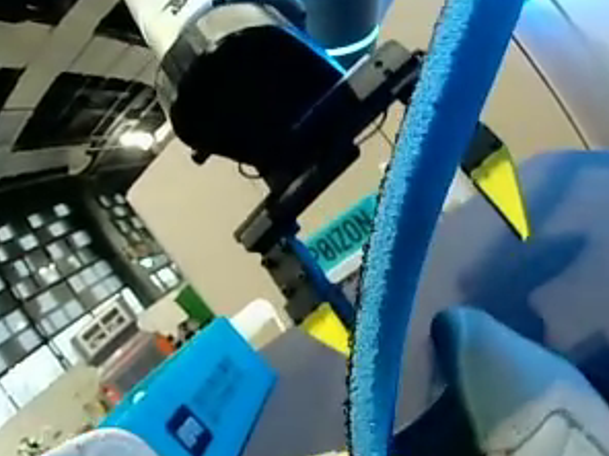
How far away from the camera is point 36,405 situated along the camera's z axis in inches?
265.11

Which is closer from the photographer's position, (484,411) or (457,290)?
(484,411)

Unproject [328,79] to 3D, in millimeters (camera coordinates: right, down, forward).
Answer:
(9, -71, 199)

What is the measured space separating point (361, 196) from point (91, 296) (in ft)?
26.238

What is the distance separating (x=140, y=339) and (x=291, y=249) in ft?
11.909

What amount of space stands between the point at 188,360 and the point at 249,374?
129 millimetres

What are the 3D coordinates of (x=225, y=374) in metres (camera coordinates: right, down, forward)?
(-0.117, 0.204, 0.587)

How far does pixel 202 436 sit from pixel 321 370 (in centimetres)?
18.7

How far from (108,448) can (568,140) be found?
85.48 inches

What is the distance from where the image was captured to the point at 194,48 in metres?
0.169

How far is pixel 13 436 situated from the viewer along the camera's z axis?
238.38 inches

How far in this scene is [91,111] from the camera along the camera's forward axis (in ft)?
27.145

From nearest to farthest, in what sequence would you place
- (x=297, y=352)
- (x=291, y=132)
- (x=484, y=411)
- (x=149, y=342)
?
(x=484, y=411) < (x=291, y=132) < (x=297, y=352) < (x=149, y=342)

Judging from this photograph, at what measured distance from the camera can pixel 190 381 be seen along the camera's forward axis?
51.9cm

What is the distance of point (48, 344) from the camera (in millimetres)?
7632

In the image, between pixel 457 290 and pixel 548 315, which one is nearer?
pixel 548 315

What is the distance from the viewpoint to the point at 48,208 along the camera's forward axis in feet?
29.285

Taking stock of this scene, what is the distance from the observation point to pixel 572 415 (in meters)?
0.091

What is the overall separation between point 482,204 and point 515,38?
1449 millimetres

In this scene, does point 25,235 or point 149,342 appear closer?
point 149,342

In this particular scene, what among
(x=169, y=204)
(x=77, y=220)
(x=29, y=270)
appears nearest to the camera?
(x=169, y=204)

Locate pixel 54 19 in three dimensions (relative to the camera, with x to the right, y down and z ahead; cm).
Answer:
(-433.0, -365.5, 589.0)

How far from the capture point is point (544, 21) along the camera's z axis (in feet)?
5.487
